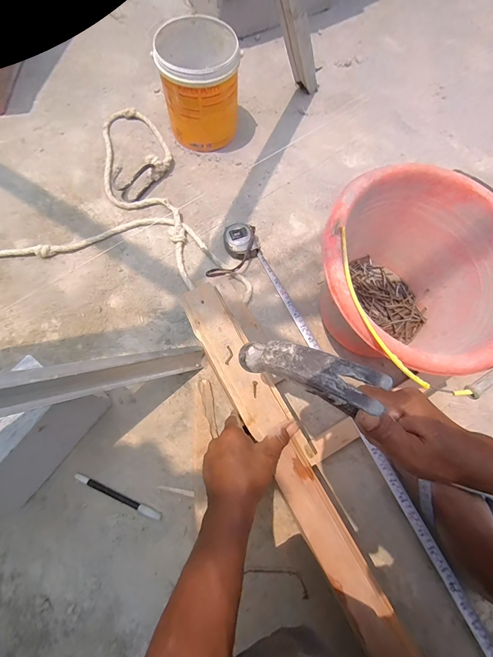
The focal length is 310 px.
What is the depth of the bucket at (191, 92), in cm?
63.2
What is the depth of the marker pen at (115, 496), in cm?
47.8
